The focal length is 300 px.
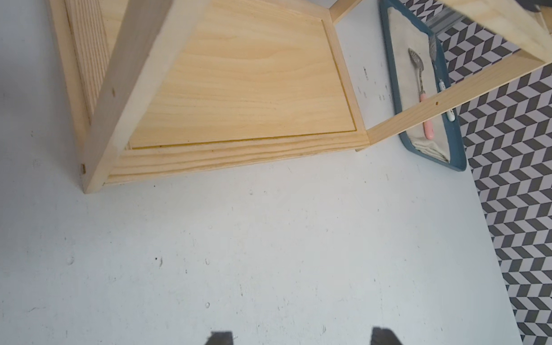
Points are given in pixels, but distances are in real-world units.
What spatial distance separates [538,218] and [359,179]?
1.563 feet

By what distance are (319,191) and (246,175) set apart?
96 mm

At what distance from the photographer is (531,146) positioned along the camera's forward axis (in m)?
0.601

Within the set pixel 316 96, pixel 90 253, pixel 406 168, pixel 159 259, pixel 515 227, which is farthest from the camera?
pixel 515 227

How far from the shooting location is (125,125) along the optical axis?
0.414 feet

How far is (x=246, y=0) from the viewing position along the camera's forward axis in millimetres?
314

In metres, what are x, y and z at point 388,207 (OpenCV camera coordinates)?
(0.156, 0.045, 0.414)

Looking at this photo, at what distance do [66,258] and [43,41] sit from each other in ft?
0.458

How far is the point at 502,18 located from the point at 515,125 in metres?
0.638

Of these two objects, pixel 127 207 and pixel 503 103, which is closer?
pixel 127 207

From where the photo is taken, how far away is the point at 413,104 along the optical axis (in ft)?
1.658

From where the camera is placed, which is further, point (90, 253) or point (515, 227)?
point (515, 227)

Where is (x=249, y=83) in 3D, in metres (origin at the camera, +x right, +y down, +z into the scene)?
(-0.024, -0.079, 0.290)

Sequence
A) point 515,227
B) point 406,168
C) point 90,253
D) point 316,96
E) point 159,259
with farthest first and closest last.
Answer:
point 515,227, point 406,168, point 316,96, point 159,259, point 90,253

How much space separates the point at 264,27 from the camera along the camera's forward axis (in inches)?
12.64

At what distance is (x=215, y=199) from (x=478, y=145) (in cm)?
66.3

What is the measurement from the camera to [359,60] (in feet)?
1.522

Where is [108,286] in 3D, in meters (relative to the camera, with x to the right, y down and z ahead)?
(-0.109, 0.069, 0.202)

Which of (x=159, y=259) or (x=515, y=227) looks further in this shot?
(x=515, y=227)

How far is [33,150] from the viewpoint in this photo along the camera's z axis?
7.71 inches

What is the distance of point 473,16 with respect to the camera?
0.117 meters

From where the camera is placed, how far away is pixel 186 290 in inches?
9.06

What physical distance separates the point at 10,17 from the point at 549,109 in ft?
2.652
